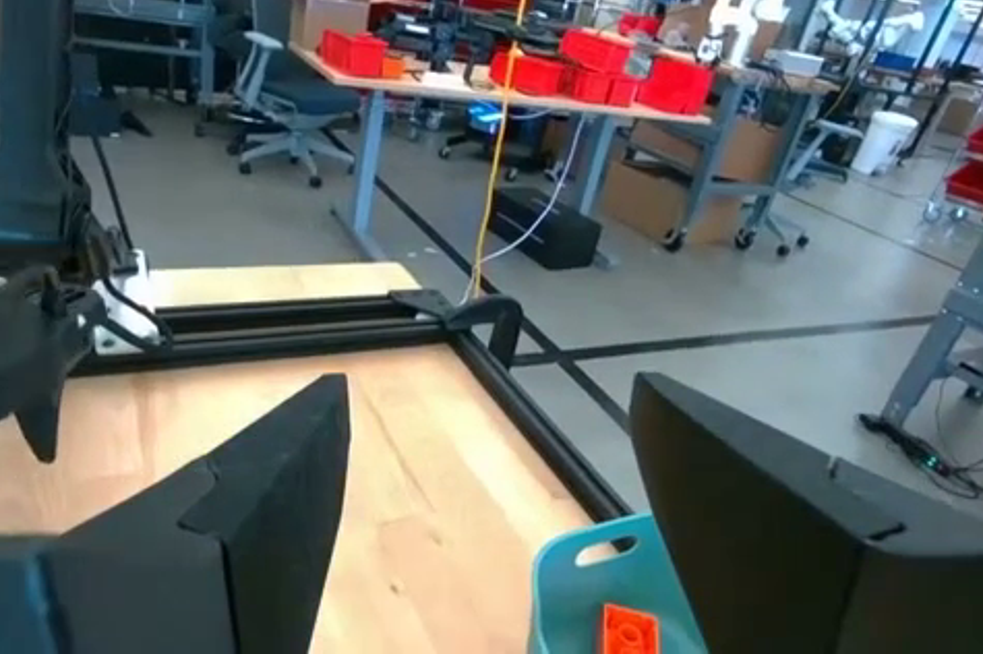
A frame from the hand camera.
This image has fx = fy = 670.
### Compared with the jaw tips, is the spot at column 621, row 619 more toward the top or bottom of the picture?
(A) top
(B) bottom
B

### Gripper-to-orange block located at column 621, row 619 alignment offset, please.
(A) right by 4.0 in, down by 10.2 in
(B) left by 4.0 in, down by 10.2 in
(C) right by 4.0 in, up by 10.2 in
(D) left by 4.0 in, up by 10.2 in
A

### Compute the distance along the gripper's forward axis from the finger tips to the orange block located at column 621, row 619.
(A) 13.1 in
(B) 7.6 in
B

